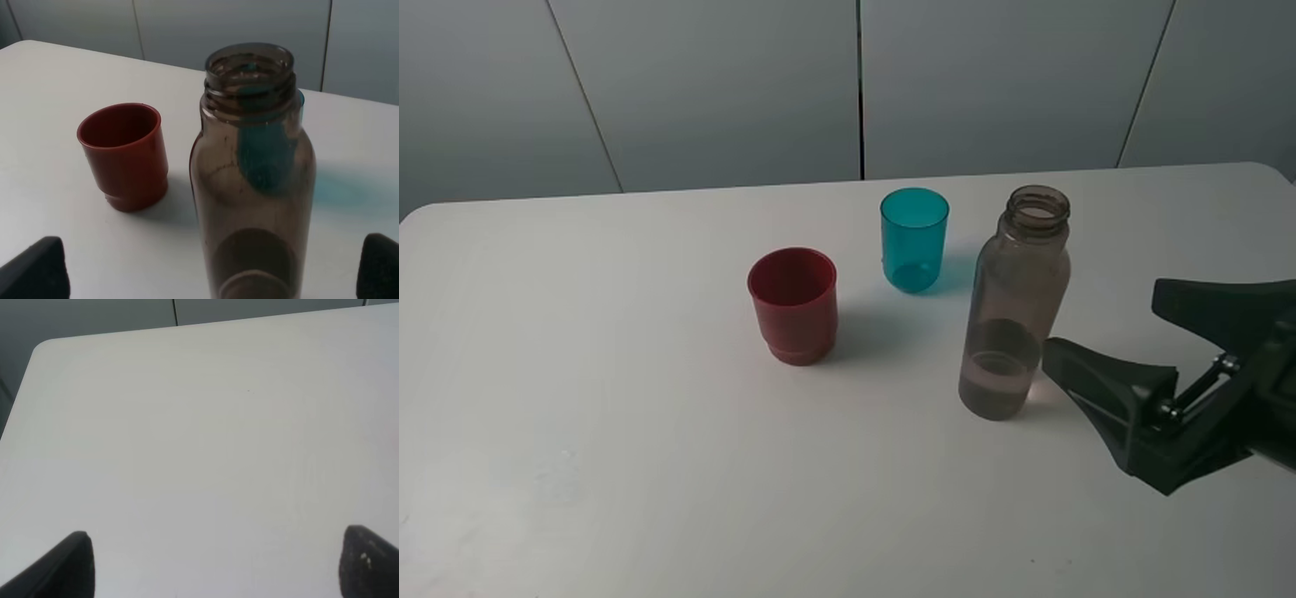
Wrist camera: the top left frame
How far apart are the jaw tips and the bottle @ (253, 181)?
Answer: 2.5 inches
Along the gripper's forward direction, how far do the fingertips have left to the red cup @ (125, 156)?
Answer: 8.3 inches
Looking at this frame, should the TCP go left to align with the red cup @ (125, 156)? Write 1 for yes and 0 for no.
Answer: 1
